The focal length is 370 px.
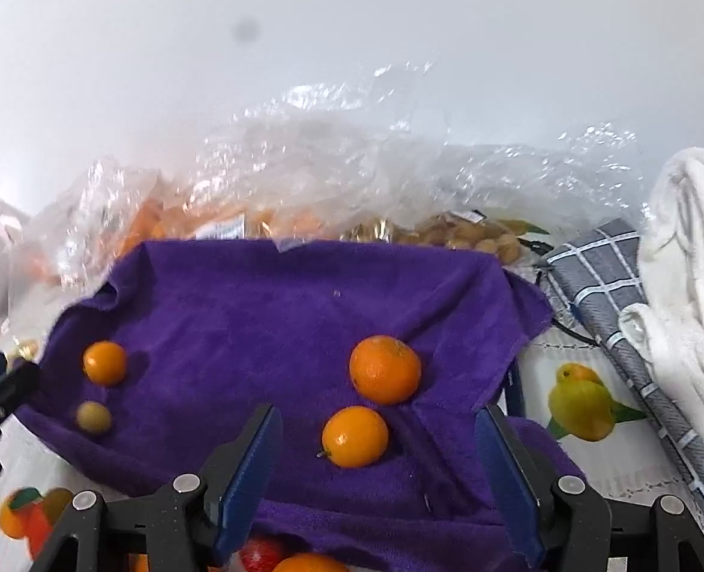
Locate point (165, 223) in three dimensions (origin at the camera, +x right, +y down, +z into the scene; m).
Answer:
(-0.187, -0.065, 0.335)

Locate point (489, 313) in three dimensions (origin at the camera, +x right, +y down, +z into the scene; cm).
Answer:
(8.9, 1.7, 22.9)

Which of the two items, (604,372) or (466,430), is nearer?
(466,430)

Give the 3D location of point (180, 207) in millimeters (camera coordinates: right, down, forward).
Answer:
(-167, -78, 327)

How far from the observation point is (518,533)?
0.06 meters

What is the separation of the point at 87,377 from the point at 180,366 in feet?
0.29

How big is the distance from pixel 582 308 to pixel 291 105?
29.1 cm

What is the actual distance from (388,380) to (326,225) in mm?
154

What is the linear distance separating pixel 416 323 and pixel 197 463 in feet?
0.54

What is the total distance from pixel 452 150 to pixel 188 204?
0.785 ft

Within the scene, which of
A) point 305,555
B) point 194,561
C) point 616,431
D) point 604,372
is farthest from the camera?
point 604,372

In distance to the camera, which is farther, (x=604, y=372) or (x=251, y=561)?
(x=604, y=372)

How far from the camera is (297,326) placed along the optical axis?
26.2 cm

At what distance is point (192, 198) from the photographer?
31.9 cm

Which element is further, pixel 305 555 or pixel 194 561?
pixel 305 555

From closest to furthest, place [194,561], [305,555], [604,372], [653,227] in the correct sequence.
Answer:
[194,561] < [305,555] < [604,372] < [653,227]

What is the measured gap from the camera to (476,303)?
246 millimetres

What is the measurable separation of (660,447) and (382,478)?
0.18m

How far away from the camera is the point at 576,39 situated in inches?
9.96

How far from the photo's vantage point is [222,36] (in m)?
0.30

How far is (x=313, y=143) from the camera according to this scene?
324 mm

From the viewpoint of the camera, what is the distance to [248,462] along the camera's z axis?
0.265 feet

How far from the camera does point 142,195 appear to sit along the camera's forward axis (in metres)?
0.34
